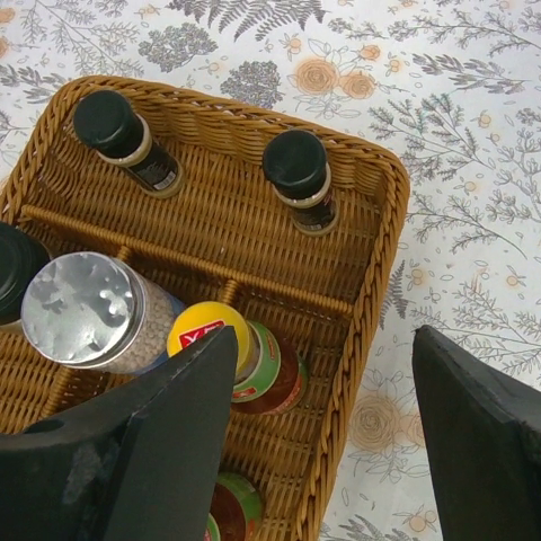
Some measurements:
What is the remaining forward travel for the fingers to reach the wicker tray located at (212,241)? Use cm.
~20.0cm
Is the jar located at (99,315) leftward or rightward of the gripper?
Left
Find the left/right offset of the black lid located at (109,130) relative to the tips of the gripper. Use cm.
13.9cm left
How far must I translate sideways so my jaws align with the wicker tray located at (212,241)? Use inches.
3.7in left
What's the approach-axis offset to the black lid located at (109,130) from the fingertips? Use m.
~0.193m
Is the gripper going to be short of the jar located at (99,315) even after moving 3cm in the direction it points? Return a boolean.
True
